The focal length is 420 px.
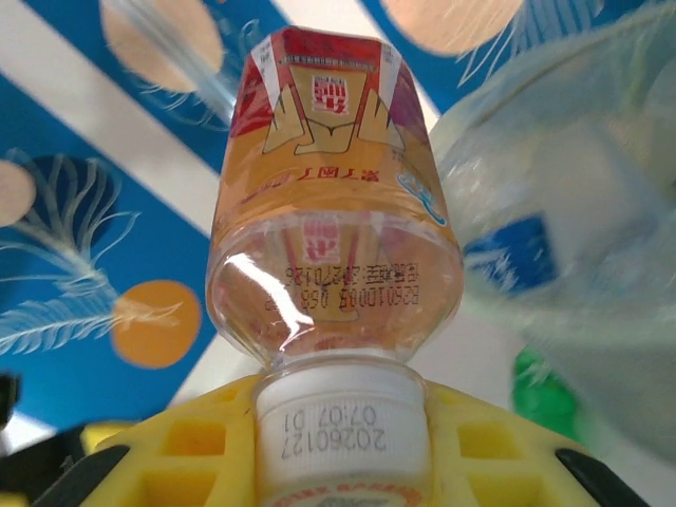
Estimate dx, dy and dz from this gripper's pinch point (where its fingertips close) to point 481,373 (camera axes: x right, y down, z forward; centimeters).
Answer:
(18.4, 11.9, 43.4)

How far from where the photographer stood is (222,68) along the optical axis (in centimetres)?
77.5

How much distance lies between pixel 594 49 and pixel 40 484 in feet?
1.739

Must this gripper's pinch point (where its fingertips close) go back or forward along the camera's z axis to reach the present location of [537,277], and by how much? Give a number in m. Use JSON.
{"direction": "forward", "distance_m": 0.159}

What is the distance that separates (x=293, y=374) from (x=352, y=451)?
1.6cm

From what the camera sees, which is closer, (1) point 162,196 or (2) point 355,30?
(2) point 355,30

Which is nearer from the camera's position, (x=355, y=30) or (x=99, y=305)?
(x=355, y=30)

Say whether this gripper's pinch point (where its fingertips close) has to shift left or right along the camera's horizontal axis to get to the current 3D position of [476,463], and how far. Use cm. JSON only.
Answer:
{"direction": "right", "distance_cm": 1.9}

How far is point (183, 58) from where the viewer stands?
77.0 cm

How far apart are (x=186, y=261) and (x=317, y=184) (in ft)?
2.516

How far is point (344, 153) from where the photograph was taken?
0.085 metres

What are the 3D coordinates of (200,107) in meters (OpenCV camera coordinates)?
(-0.264, -0.285, 0.804)

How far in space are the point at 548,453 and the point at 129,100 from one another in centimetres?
83.5

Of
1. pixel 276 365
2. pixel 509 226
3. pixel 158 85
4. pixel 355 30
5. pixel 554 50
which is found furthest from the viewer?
pixel 158 85

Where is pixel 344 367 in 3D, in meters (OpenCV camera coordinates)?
(0.001, 0.018, 0.067)

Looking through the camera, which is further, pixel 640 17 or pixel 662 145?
pixel 662 145

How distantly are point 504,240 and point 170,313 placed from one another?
0.664 m

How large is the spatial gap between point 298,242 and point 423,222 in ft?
0.084

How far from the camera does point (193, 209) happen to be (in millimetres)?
800

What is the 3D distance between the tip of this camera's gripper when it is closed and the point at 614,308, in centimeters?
16.0

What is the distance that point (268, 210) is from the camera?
7.8 centimetres

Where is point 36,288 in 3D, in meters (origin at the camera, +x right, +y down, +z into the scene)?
(-0.476, 0.056, 0.653)

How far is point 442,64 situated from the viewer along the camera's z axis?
1.752 ft

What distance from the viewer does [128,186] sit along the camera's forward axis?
0.732m

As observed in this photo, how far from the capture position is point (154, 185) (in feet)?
2.486

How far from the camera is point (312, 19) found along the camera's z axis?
578mm

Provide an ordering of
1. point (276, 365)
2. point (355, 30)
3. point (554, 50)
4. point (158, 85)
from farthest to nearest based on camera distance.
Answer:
point (158, 85)
point (355, 30)
point (554, 50)
point (276, 365)
